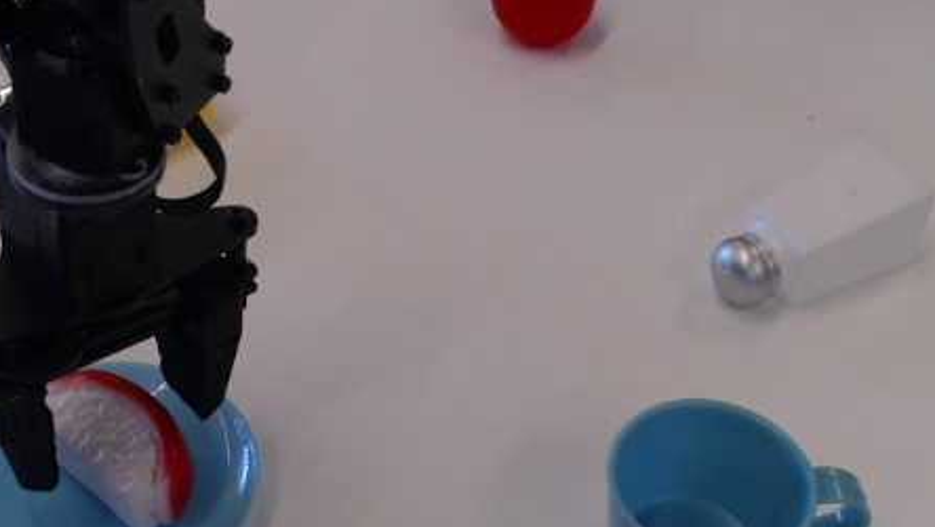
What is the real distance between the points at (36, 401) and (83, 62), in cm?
10.3
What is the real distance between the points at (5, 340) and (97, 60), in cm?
8.5
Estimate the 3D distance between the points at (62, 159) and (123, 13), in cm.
5.2
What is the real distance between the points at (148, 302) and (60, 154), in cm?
7.4
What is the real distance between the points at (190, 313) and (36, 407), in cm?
5.6
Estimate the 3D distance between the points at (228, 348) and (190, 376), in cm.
2.0
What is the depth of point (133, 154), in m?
0.317
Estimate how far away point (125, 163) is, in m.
0.314
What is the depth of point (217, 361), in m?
0.393
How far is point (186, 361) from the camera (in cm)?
40.2
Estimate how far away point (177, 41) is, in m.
0.300
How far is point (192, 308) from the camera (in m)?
0.380
